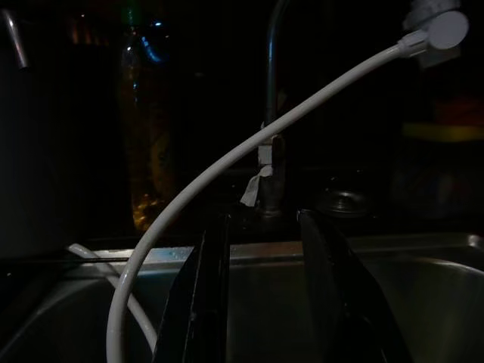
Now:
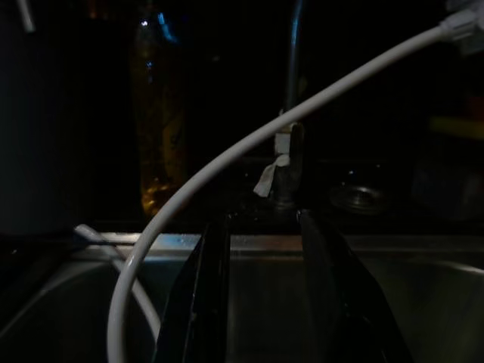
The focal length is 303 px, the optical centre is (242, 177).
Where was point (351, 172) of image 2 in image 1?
[333, 178]
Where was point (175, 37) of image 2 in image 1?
[160, 57]
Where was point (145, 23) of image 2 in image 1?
[129, 48]
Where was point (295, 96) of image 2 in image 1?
[274, 109]
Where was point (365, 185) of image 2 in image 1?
[347, 190]
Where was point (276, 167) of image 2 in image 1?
[260, 177]
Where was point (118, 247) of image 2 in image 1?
[111, 264]
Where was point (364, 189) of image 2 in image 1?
[346, 194]
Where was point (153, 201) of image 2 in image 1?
[144, 217]
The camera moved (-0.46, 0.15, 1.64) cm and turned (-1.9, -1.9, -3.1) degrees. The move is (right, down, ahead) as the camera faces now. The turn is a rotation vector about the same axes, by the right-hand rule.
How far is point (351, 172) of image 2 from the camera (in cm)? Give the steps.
Same point in image 1: (333, 178)
Lens distortion: small
Without the rotation = (333, 178) rotated by (1.9, 1.9, 3.1) degrees = (344, 173)
Shift in x = 344 - 351 = -7 px, too small to triangulate
Depth by eye ≈ 45.9 cm
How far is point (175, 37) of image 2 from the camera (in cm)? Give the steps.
Same point in image 1: (160, 57)
Lens distortion: small
Without the rotation = (160, 57) rotated by (1.9, 1.9, 3.1) degrees = (177, 42)
Shift in y = 42 - 37 = 5 px, too small to triangulate
Depth by eye ≈ 35.6 cm
